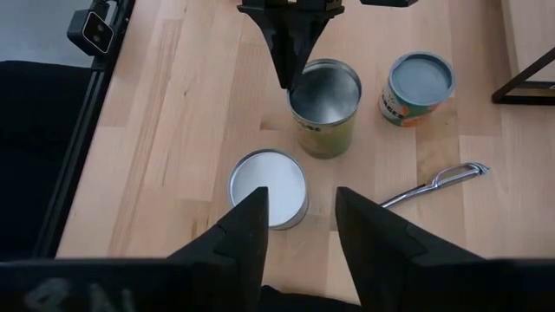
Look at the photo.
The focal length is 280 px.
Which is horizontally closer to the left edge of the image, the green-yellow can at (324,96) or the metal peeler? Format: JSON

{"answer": "the green-yellow can"}

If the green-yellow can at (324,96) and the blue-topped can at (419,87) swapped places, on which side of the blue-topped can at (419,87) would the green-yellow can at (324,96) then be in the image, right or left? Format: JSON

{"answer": "right"}

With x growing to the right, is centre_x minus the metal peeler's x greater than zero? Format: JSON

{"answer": "no"}

